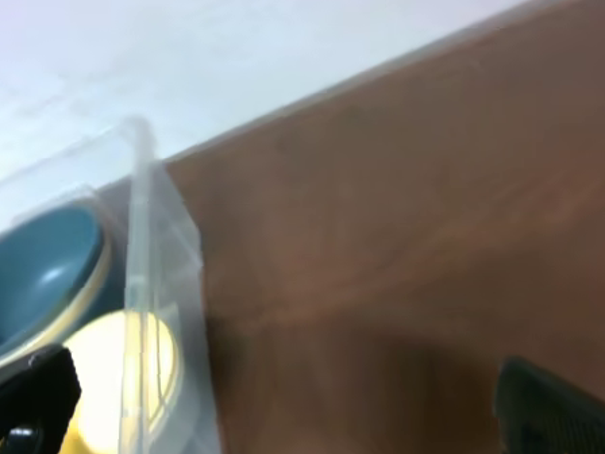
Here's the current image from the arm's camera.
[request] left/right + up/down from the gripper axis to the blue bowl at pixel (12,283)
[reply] The alignment correction needed for the blue bowl at pixel (12,283) in gripper coordinates is 0.257 metres to the left and 0.151 metres down.
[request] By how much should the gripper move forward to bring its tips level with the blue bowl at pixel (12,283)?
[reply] The blue bowl at pixel (12,283) is 0.283 metres ahead.
